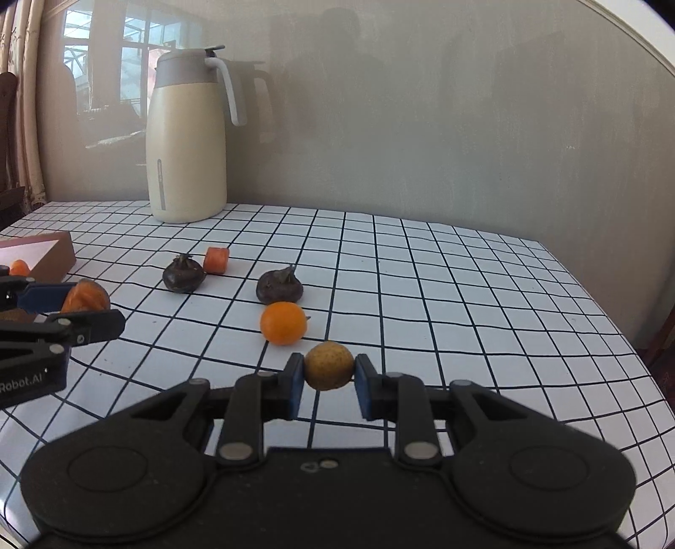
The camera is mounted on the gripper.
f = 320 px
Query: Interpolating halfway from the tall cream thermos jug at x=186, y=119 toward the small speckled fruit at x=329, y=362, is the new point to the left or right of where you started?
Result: Right.
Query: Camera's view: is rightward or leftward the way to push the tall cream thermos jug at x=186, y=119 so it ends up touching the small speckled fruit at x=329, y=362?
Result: Rightward.
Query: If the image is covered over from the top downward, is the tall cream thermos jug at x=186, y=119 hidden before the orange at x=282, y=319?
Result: Yes.
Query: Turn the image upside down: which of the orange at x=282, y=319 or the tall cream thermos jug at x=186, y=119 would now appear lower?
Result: The tall cream thermos jug.
